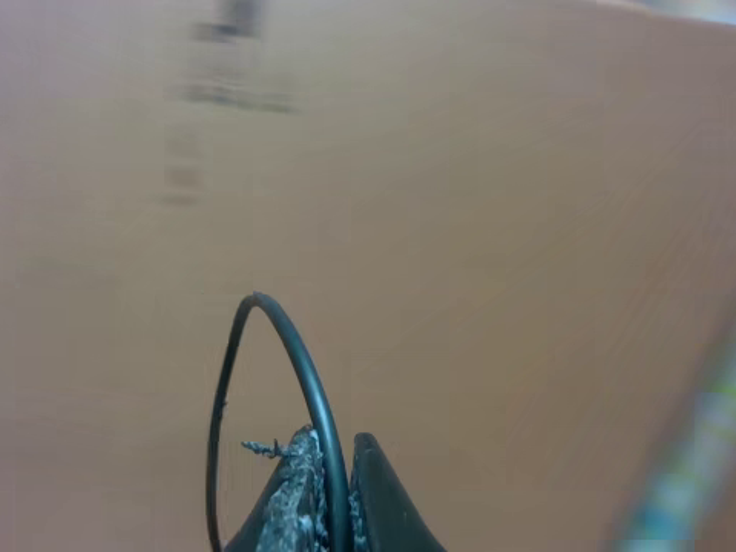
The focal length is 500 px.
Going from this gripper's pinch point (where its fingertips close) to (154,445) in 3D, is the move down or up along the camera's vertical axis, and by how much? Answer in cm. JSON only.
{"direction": "down", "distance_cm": 16.2}

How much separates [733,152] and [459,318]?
0.326 meters

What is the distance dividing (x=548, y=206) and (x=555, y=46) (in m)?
0.151

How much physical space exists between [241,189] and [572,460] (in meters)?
0.545

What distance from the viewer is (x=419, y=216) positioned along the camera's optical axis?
0.503 meters

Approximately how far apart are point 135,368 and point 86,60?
0.307 m

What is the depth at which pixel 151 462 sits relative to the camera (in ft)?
1.883

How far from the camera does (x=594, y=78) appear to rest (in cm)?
47.2

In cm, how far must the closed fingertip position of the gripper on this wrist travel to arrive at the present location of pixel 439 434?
54.9

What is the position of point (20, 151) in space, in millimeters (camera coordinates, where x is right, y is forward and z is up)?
(-309, 425, 111)

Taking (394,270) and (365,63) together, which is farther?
(394,270)

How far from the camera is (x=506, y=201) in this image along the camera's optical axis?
510 millimetres

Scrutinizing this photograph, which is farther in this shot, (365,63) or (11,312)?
(11,312)

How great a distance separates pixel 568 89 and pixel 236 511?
1.989ft

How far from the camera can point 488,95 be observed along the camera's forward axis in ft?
1.533

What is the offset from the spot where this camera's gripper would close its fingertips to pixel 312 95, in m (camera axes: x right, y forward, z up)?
(-0.047, 0.350, 0.197)

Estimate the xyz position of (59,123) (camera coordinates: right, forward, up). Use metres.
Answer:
(-0.271, 0.421, 0.134)

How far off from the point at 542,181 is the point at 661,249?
0.168 metres

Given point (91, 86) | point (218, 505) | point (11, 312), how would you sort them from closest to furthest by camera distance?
point (91, 86), point (11, 312), point (218, 505)

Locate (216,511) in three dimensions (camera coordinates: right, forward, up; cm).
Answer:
(-18.9, 61.4, -29.5)

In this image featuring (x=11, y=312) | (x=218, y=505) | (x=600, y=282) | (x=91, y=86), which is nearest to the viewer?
(x=91, y=86)

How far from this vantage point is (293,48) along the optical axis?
42.5cm

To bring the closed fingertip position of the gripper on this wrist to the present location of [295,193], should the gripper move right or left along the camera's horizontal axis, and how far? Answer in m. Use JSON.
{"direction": "left", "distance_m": 0.066}

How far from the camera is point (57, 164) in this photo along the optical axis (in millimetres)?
434

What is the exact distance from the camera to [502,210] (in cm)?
51.3

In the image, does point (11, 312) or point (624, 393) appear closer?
point (11, 312)

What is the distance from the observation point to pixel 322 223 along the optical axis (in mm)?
492
